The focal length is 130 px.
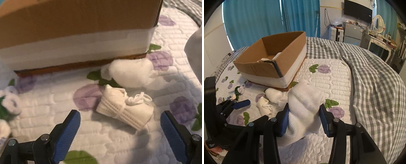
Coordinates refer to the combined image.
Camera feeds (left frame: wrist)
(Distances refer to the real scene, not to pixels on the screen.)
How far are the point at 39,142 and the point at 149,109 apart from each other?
4.19 inches

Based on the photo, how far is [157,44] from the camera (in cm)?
19.5

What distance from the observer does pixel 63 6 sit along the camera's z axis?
89mm

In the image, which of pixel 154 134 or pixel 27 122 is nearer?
pixel 154 134

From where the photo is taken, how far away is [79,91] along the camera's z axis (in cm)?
15.9

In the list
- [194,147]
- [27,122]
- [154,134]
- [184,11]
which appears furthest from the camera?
[184,11]

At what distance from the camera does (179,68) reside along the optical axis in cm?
16.7

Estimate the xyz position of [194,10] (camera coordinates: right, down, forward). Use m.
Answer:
(0.282, -0.227, 0.260)

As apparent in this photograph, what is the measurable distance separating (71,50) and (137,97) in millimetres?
89

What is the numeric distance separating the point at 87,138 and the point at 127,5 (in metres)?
0.138

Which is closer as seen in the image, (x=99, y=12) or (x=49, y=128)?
(x=99, y=12)

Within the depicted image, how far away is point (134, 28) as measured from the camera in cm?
11.8

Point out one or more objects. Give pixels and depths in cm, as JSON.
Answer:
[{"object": "white quilted bedspread", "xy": [116, 147], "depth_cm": 11.8}, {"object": "brown cardboard box", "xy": [80, 15], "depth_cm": 9.9}]

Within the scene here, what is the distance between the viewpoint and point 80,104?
0.491ft

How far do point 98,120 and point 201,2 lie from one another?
1.701 ft

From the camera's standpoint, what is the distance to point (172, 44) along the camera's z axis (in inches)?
7.62

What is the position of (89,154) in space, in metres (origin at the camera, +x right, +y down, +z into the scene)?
(-0.015, 0.076, 0.116)

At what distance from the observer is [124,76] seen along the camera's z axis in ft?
0.454
